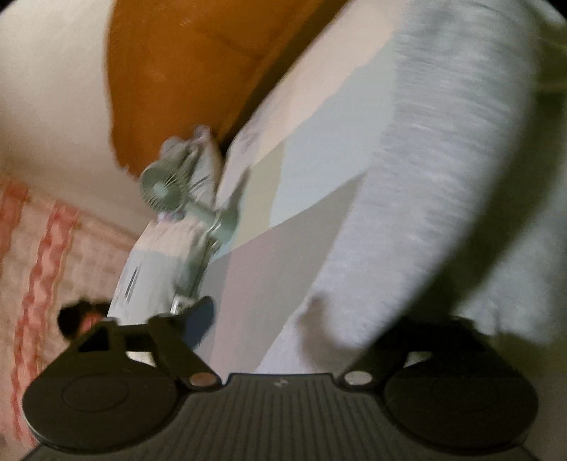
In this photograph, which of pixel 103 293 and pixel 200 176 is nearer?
pixel 200 176

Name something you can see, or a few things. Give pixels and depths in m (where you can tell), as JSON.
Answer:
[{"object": "wooden headboard", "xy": [184, 71], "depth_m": 0.657}, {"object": "leg", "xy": [425, 177]}]

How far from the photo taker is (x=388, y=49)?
0.209 meters

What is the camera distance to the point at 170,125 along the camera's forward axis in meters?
0.903

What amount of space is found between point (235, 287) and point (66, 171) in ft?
7.152

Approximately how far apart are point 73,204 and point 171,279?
7.034 ft

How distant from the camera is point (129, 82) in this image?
0.772 metres

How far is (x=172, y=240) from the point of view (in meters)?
0.570

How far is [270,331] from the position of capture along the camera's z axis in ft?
0.790

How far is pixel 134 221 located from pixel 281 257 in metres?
2.305

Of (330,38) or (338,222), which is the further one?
(330,38)

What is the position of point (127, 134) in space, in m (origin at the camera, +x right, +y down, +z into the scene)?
(-0.749, -0.513, 1.078)

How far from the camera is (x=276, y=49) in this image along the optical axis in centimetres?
52.8

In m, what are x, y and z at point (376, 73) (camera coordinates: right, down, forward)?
(0.100, -0.170, 0.219)

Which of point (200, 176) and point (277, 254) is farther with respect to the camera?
point (200, 176)

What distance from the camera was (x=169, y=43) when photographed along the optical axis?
22.74 inches

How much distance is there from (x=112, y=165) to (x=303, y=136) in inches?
69.93

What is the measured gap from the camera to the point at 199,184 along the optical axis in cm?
81.2
